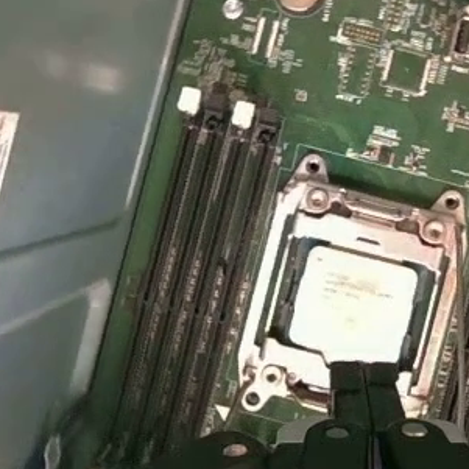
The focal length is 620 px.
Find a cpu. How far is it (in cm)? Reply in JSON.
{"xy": [351, 293], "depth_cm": 23.3}
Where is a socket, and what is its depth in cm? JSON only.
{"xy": [251, 393], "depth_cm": 24.1}
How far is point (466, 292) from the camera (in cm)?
23.9
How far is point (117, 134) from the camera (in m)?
0.208
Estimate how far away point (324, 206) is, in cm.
23.5
